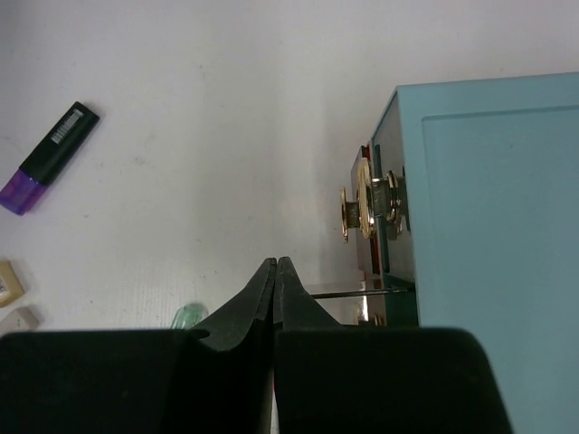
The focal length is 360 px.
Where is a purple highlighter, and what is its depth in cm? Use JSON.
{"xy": [39, 171], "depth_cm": 28.8}
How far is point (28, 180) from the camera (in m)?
0.287
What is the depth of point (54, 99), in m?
0.310
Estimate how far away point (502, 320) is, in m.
0.133
